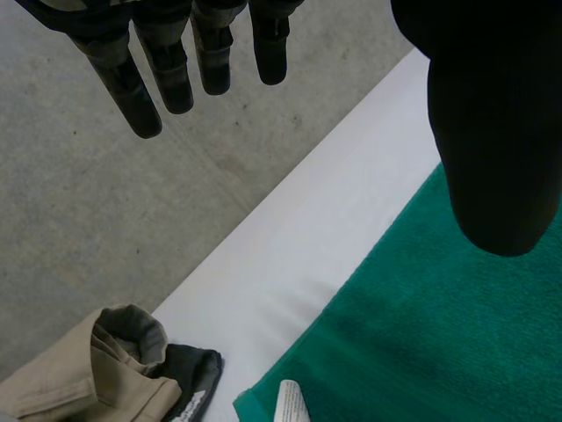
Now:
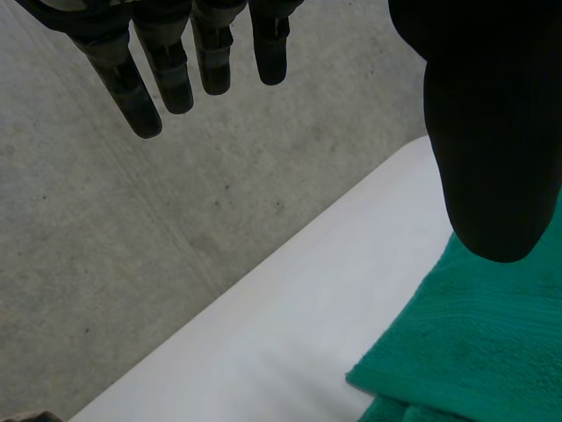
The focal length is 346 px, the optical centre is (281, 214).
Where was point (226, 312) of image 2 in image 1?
[261, 222]
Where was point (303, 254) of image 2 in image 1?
[327, 162]
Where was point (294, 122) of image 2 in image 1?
[303, 31]
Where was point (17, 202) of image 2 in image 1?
[51, 140]
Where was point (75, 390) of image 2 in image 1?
[138, 303]
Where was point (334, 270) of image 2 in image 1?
[361, 168]
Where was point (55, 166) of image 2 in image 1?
[78, 101]
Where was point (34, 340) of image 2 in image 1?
[95, 263]
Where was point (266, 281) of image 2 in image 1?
[295, 191]
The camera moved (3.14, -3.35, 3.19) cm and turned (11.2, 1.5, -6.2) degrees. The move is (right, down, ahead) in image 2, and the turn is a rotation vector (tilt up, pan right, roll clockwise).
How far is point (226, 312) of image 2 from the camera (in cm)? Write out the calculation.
In image 1: (261, 222)
Lens distortion: small
Corrected for the turn = (261, 222) rotated by (-11.2, -1.5, 6.2) degrees = (247, 288)
Parallax in y = 288 - 312 = -24 px
Pixels from centre = 288 - 214 = 74 px
Depth = (focal length · move down - pixels from centre · move ahead) / parallax = (346 · (-3.35) - 74 · 3.19) / (-24) = (-1159.1 - 236.06) / (-24) = -1395.16 / (-24) = 58.1 cm
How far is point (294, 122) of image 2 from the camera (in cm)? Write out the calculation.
In image 1: (303, 31)
Lens distortion: small
Corrected for the turn = (303, 31) rotated by (-11.2, -1.5, 6.2) degrees = (307, 113)
Parallax in x = 307 - 294 = 13 px
Pixels from centre = 307 - 281 = 26 px
Depth = (focal length · move right - pixels from centre · move ahead) / parallax = (346 · 3.14 - 26 · 3.19) / 13 = (1086.44 - 82.94) / 13 = 1003.5 / 13 = 77.2 cm
